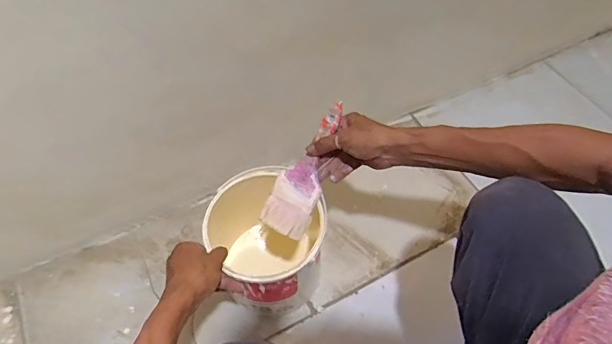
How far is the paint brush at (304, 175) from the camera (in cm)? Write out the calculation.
Opposite edges: (340, 101), (280, 234)
Physical size parallel to the image plane ≈ 20.6 cm
Size in pixels = √((340 - 280)² + (234 - 101)²) = 146 px
Focal length ≈ 440 px
Depth = focal length · physical size / size in pixels = 440 · 20.6 / 146 = 62.1 cm
